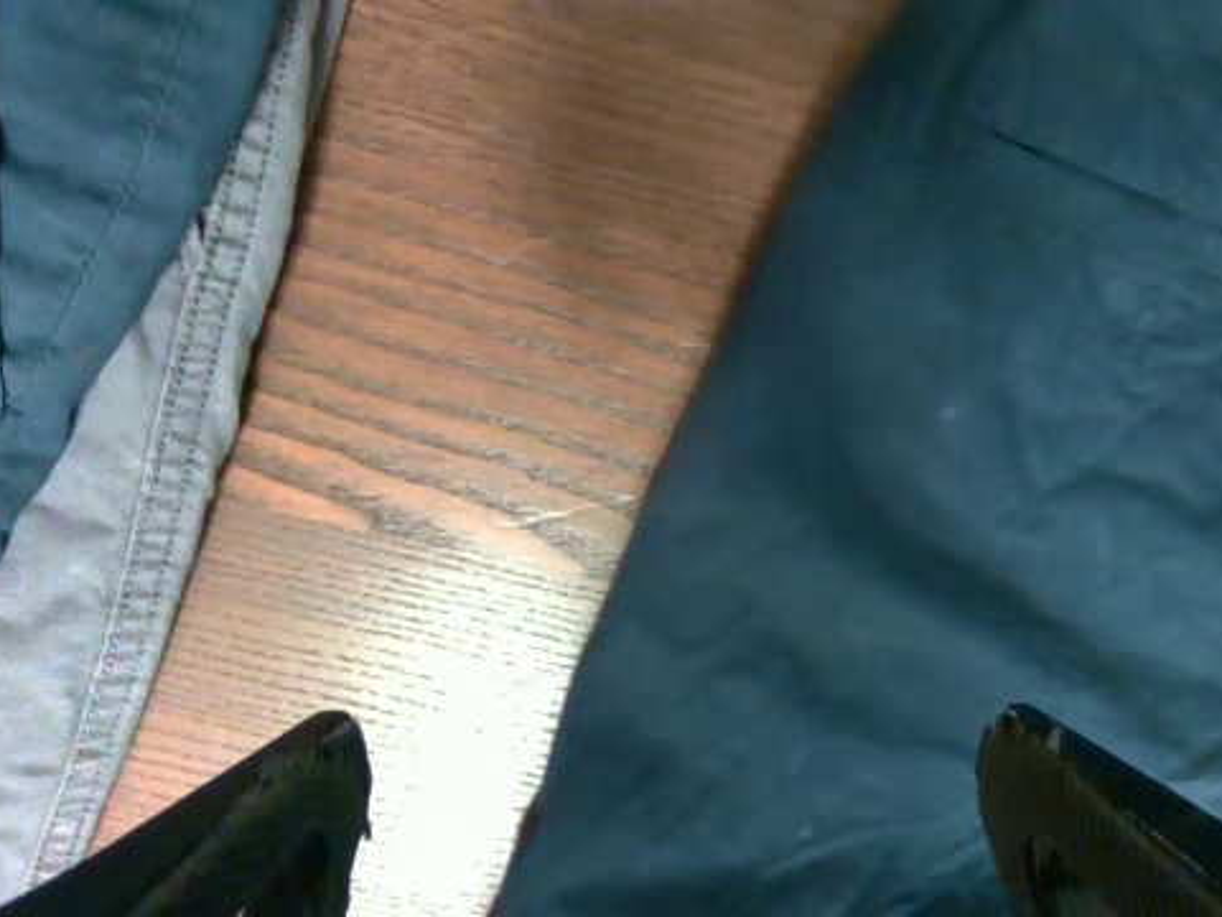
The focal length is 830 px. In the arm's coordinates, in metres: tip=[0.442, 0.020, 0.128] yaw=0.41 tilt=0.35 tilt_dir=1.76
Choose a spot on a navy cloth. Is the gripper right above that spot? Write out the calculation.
Navy cloth: at (1067, 482)
Going straight down, the gripper lands at: (633, 526)
Gap right in the image ≈ 0.124 m
Gap up in the image ≈ 0.012 m
Image right, in the arm's axes = (cos(yaw), sin(yaw)) = (cos(0.41), sin(0.41)) = (0.917, 0.399)
Image up, in the arm's axes = (-sin(yaw), cos(yaw)) = (-0.399, 0.917)
Move = gap right * image right + gap up * image up = 0.124 * (0.917, 0.399) + 0.012 * (-0.399, 0.917) = (0.109, 0.060) m
New position = tip + move = (0.442, 0.020) + (0.109, 0.060) = (0.551, 0.080) m
Length of the move = sqrt(0.109^2 + 0.060^2) = 0.124 m
Lined up (within 0.02 m)? 0.124 >= 0.02, so no
